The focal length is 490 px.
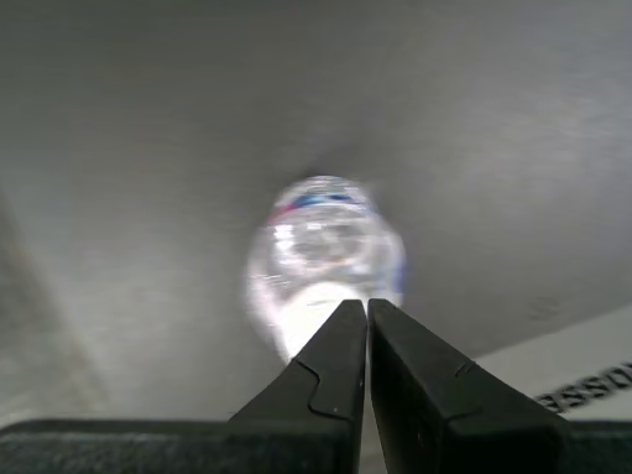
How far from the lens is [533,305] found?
1.158 ft

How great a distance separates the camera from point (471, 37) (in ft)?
1.023

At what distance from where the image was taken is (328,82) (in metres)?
0.318

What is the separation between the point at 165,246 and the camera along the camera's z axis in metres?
0.341

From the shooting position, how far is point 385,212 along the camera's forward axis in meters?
0.337

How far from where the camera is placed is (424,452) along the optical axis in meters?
0.065

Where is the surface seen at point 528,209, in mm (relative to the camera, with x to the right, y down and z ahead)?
(149, -19, 337)

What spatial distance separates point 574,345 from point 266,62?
303mm

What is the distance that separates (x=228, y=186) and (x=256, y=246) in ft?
0.153

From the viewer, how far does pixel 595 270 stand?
0.347 m

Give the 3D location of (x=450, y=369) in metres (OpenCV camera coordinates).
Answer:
(0.020, 0.019, 0.070)

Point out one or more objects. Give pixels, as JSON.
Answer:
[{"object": "water bottle", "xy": [327, 255]}]

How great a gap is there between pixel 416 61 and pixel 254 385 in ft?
0.848

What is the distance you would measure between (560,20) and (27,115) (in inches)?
14.05

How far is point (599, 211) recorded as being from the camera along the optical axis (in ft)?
1.108
